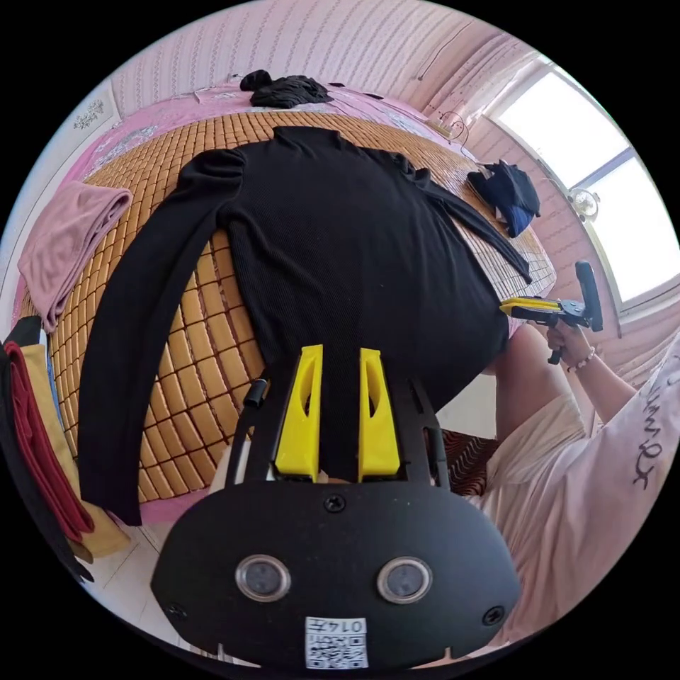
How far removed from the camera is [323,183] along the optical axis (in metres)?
0.29

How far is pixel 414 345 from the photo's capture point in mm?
272

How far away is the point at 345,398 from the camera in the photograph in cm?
22.6

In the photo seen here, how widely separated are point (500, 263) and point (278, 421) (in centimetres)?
67.1

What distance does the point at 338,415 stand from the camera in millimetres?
220

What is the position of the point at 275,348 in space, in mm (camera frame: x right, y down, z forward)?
(-75, 1, 213)

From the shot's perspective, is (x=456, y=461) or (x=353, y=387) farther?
(x=456, y=461)

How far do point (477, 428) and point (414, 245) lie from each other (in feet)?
4.14

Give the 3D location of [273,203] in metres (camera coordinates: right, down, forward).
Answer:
(-0.107, -0.219, 0.247)

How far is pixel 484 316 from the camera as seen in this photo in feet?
1.10

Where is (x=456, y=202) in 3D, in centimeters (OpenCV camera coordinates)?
(32.9, -42.0, 43.2)

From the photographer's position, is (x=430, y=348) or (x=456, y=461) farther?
(x=456, y=461)

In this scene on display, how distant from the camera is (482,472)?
30.1 centimetres

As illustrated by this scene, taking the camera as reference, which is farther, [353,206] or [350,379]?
[353,206]

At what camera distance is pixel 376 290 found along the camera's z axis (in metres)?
0.27

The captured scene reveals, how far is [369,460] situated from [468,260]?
1.556 feet

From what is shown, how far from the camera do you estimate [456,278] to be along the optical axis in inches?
13.23

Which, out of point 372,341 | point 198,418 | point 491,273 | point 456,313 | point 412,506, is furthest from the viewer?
point 491,273

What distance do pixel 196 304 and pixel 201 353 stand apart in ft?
0.20

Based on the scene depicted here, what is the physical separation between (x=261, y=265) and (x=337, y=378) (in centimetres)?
16.8

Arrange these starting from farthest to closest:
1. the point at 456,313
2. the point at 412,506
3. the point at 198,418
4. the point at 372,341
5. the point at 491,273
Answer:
the point at 491,273 > the point at 456,313 > the point at 372,341 > the point at 198,418 > the point at 412,506

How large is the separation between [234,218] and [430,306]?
1.050 ft

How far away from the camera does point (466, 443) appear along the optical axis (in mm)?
406
